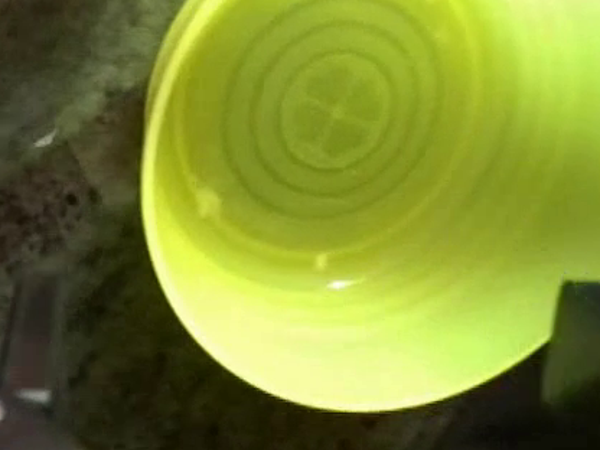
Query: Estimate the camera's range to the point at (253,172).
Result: Approx. 267 millimeters
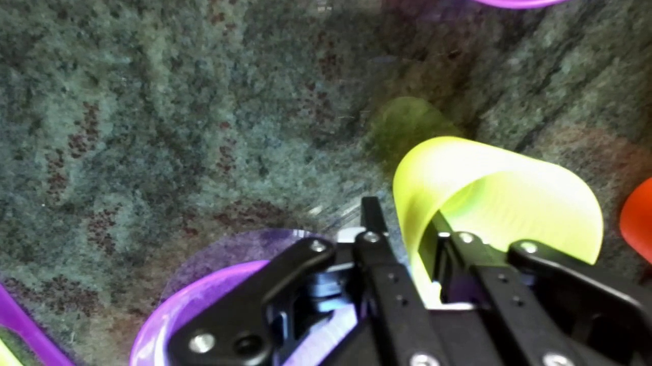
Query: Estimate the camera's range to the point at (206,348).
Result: Approx. 80 millimeters
